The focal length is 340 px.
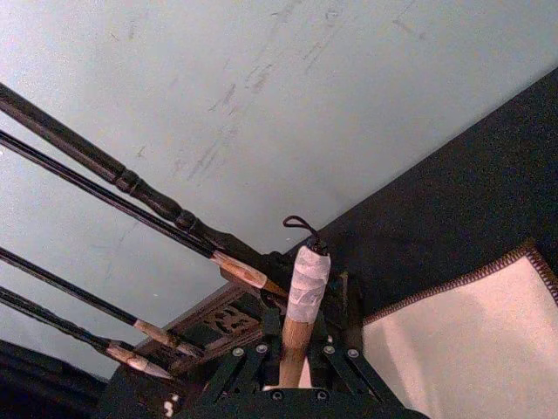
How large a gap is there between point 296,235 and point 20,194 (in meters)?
0.388

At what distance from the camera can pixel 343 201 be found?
1.293 ft

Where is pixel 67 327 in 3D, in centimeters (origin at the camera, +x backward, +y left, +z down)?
(-33.7, 20.7, 11.7)

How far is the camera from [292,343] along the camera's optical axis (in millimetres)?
143

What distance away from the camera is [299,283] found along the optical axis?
135 millimetres

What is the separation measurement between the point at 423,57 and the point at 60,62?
1.099 ft

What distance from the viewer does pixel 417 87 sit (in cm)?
29.7

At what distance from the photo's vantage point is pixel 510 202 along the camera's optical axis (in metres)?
0.226

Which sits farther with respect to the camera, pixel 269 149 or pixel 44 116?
pixel 269 149

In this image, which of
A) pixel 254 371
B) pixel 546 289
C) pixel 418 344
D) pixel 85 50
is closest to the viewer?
pixel 254 371

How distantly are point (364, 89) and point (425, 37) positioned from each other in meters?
0.061

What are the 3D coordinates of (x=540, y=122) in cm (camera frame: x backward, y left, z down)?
(-24.2, -18.8, -6.2)

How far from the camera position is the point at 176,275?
1.811 feet

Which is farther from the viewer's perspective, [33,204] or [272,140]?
[33,204]

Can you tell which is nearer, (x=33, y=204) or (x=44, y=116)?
(x=44, y=116)

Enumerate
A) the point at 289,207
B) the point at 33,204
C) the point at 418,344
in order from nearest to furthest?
the point at 418,344 < the point at 289,207 < the point at 33,204

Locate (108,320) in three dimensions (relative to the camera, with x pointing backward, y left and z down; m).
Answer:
(-0.706, 0.349, 0.230)

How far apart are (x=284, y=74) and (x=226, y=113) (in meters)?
0.072

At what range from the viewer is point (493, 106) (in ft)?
0.974

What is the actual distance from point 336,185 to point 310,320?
10.10 inches

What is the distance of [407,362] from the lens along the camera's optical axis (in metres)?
0.221

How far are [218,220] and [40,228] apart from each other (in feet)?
0.971

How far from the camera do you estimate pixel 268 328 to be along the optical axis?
0.482 ft
